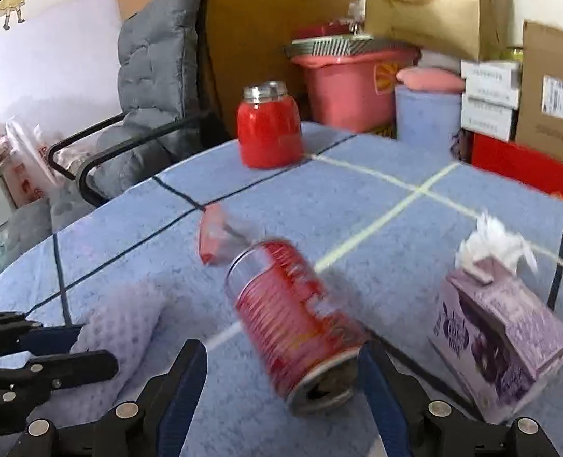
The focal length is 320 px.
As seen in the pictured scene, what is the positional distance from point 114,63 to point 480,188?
4.825 ft

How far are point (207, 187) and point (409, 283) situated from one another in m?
0.252

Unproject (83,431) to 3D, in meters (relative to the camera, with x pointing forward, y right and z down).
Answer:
(0.060, -0.054, 0.053)

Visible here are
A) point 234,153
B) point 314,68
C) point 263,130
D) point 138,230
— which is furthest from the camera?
point 314,68

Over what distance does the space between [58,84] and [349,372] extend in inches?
60.47

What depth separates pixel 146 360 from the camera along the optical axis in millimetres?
176

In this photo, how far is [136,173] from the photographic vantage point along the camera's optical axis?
19.44 inches

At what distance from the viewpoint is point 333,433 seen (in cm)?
12.7

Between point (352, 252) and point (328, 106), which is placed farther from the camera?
point (328, 106)

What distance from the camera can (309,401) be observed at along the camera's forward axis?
0.408 feet

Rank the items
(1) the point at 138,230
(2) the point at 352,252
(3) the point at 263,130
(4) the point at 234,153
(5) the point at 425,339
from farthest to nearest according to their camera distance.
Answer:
(4) the point at 234,153
(3) the point at 263,130
(1) the point at 138,230
(2) the point at 352,252
(5) the point at 425,339

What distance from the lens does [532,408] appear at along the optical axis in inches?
4.27

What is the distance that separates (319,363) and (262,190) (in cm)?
24.5

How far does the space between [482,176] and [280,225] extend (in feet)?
0.797

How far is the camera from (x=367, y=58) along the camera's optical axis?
0.652 m

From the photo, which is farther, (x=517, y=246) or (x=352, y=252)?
(x=352, y=252)

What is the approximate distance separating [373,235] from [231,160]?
0.252 metres

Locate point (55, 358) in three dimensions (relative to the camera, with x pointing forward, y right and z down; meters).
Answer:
(0.125, -0.119, 0.064)

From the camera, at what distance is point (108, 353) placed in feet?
0.487

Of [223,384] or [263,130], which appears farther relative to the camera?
[263,130]

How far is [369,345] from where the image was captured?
10.4 cm

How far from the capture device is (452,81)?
59.6 centimetres

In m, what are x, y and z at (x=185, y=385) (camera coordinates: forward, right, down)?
(0.085, -0.029, 0.047)
